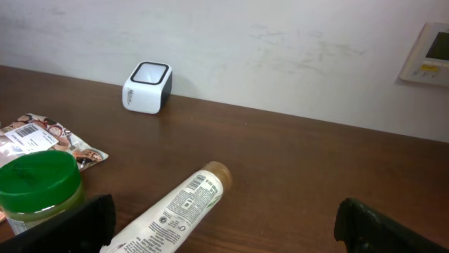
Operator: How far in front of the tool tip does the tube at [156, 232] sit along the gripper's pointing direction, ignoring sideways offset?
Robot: 9.3 centimetres
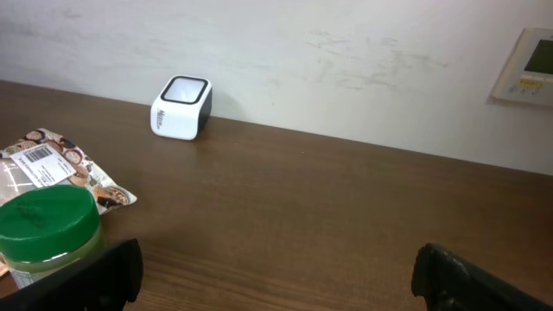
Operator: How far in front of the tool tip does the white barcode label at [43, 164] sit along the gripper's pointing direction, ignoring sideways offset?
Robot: 22.8 centimetres
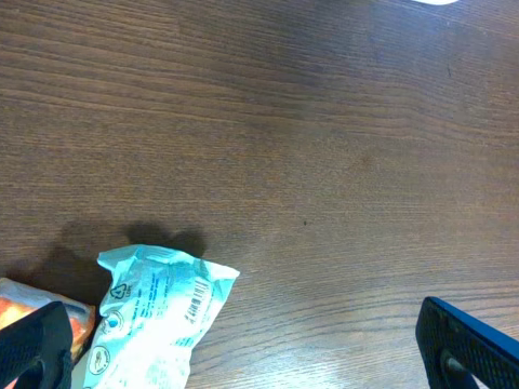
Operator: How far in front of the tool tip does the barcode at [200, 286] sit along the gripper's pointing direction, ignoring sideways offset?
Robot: 8.8 centimetres
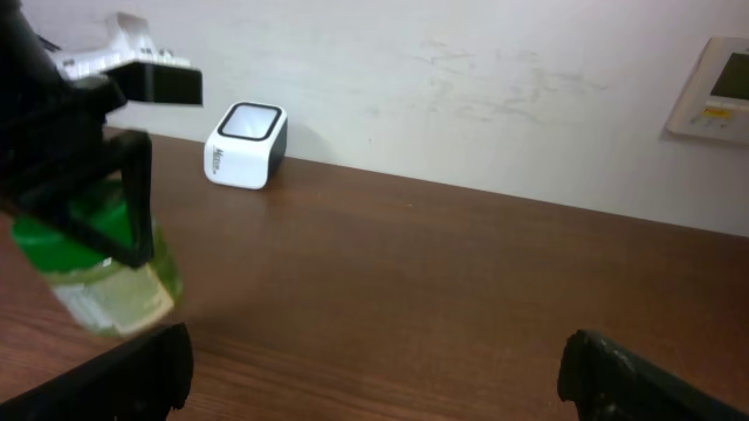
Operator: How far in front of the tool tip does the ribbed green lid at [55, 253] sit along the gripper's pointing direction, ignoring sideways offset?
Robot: 11.3 centimetres
